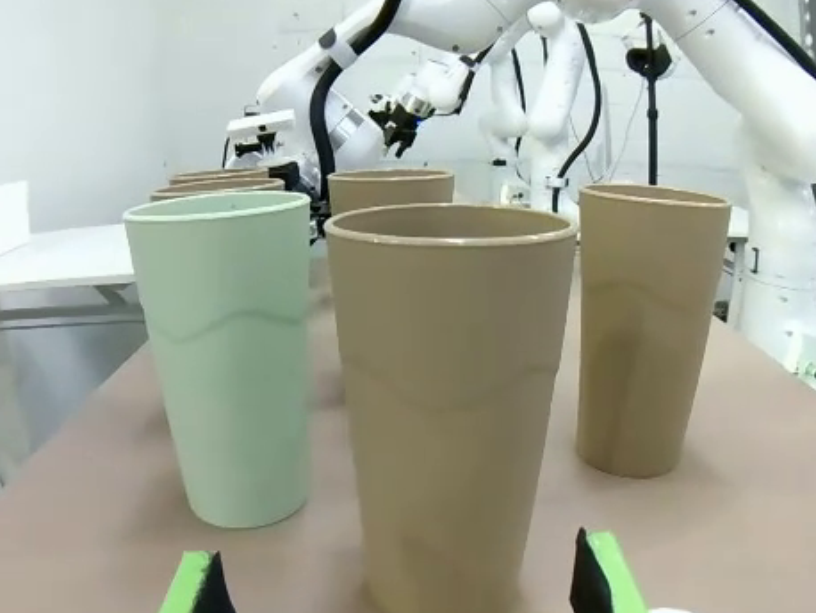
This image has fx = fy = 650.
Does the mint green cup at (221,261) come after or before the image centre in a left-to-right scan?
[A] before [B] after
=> [A]
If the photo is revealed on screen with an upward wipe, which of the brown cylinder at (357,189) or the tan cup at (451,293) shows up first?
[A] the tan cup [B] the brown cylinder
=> [A]
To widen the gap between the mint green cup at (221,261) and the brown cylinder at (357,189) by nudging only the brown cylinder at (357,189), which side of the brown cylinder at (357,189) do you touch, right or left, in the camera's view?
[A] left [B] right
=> [A]
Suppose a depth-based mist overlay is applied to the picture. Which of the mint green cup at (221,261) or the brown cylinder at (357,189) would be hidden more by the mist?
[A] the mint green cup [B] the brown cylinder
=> [B]
